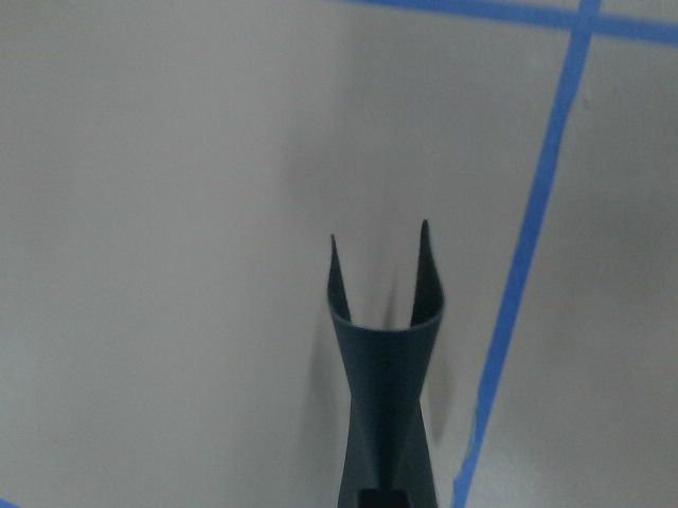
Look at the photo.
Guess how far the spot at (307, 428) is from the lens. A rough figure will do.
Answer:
around 0.30 m
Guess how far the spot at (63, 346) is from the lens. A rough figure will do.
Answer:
around 0.33 m
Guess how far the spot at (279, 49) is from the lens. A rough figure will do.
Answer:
around 0.27 m
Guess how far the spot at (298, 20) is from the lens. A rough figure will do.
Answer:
around 0.27 m
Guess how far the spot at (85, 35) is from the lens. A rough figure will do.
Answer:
around 0.29 m
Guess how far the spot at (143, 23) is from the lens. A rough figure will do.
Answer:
around 0.28 m
